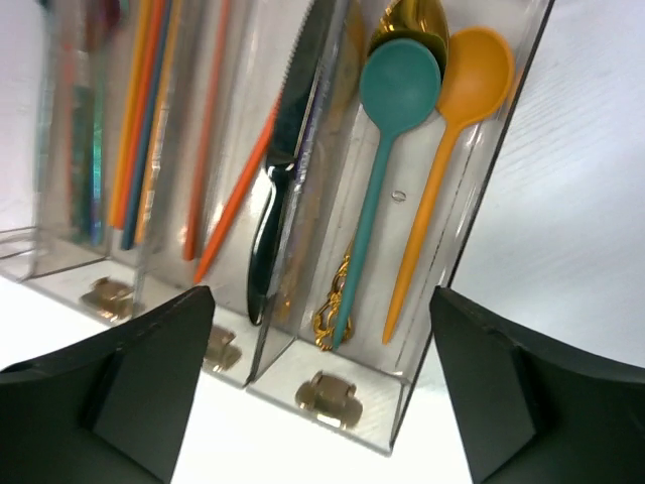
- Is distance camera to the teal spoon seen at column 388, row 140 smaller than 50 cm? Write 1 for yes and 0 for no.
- 1
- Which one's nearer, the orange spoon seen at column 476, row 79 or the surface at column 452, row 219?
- The orange spoon seen at column 476, row 79
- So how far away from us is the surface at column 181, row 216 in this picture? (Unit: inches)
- 10.7 in
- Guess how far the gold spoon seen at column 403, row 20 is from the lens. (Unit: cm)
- 18.3 cm
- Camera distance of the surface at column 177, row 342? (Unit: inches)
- 4.6 in
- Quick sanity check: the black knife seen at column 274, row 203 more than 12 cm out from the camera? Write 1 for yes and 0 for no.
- 1
